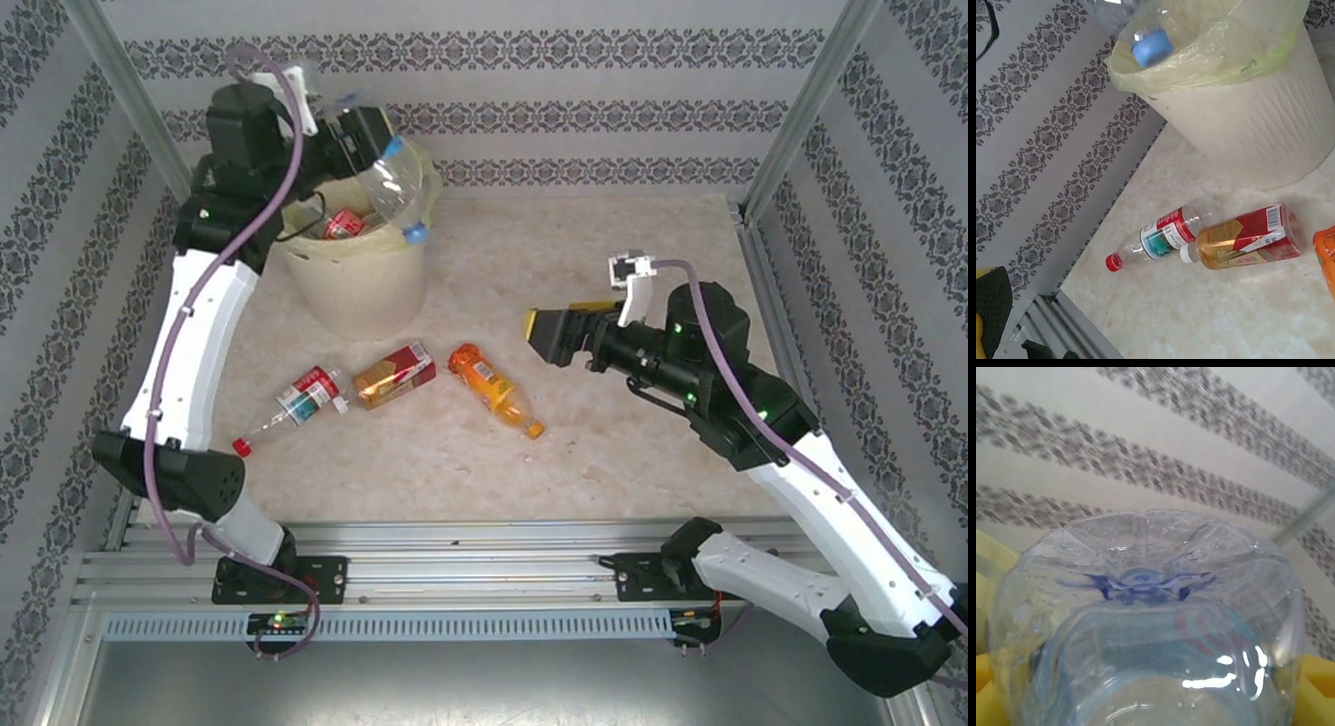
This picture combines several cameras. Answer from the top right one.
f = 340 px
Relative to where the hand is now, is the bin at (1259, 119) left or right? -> right
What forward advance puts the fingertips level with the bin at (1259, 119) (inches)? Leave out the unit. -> 13.5
